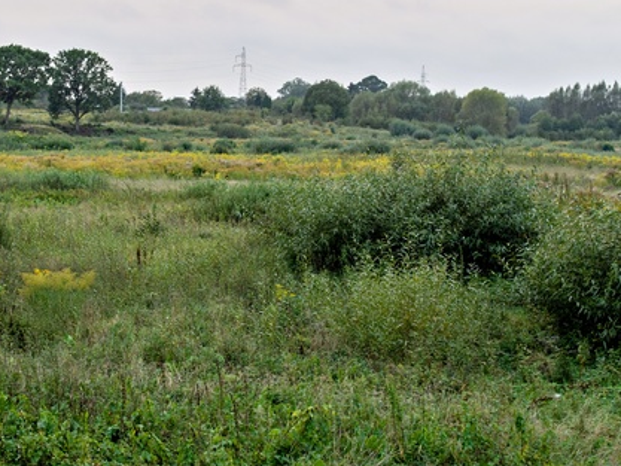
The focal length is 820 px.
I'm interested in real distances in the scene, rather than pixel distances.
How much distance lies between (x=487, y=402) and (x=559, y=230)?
4577 millimetres

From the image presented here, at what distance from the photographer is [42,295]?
391 inches

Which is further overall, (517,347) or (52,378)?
(517,347)

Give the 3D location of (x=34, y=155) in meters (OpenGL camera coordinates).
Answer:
(-14.58, 4.08, -42.05)

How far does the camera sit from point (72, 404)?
6.49m

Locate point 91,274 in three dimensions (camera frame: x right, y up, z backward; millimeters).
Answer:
(-2942, -572, -10856)

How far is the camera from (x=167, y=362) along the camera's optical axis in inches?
312

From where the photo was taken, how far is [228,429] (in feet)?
19.8

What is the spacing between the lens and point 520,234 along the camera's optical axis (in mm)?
13773

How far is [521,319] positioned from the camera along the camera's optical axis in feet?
35.4

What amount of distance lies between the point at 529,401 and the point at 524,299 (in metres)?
3.81

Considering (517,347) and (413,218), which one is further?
(413,218)

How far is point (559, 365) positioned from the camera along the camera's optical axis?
9.40 m

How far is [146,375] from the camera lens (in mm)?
7304

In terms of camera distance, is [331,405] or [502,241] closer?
[331,405]

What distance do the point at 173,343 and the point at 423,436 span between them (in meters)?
3.34

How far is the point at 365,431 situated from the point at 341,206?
761 centimetres

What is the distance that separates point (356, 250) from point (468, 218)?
1940mm

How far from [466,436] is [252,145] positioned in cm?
4850

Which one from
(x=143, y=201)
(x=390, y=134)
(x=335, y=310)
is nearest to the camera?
(x=335, y=310)

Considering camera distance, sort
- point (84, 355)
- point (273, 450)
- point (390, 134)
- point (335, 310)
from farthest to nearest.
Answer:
point (390, 134) → point (335, 310) → point (84, 355) → point (273, 450)

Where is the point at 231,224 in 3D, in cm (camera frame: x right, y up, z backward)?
(-170, 19, -1762)

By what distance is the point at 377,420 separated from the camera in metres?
6.49
